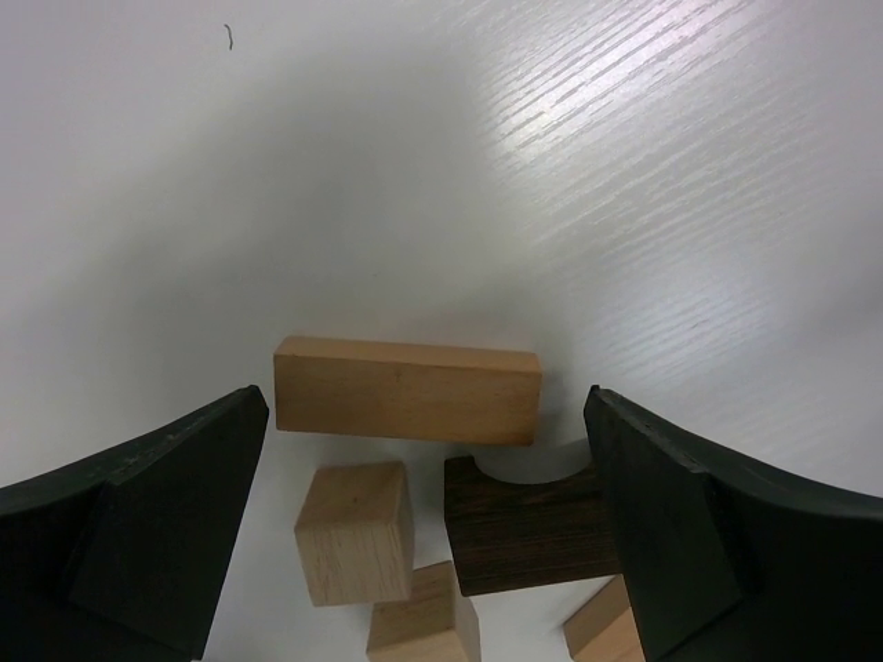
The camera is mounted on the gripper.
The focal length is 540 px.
[request] If a tape measure were stretched from the tan cube near column 356, row 530 to the curved notch, which way would it unroll in the image, right or left?
[reply] Right
[request] Does nudging the curved notch on its left side, as the camera sees it, move it closer or farther, relative to the tan cube near column 356, row 530?
[reply] Farther
[request] Suppose the image is a map with north at the top. Is the long tan block near column 407, row 390 north of the curved notch?
[reply] Yes
